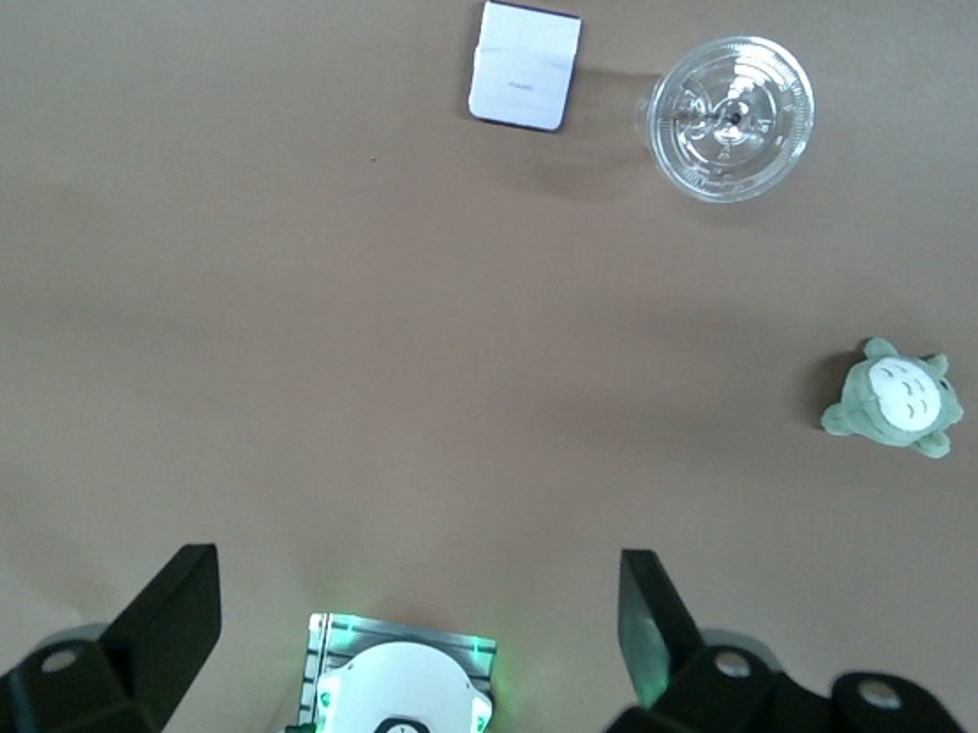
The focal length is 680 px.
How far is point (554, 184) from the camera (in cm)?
56.6
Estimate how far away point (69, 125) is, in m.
0.56
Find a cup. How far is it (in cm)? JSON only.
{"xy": [732, 117], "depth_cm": 41.3}
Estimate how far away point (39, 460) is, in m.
0.66
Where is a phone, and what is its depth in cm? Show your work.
Pixel: (524, 64)
Opposite edges: (512, 126), (534, 10)
Apparent span = sqrt((534 - 512)^2 + (126 - 10)^2) = 118 px
Physical span: about 8.7 cm
Depth = focal length * physical span / apparent span = 680 * 8.7 / 118 = 50.1 cm
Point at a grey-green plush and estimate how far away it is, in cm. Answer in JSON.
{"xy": [896, 400], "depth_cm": 55.1}
